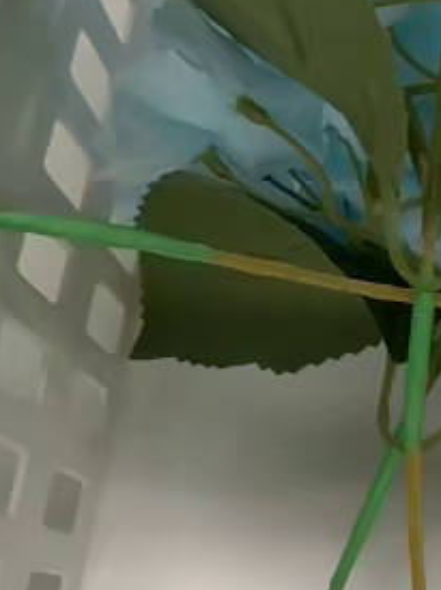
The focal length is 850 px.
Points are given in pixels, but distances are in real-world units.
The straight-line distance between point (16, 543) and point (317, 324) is 0.094 m.
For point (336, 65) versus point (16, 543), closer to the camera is point (336, 65).
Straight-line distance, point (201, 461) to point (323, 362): 0.046 m.
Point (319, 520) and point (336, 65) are 0.135 m apart.
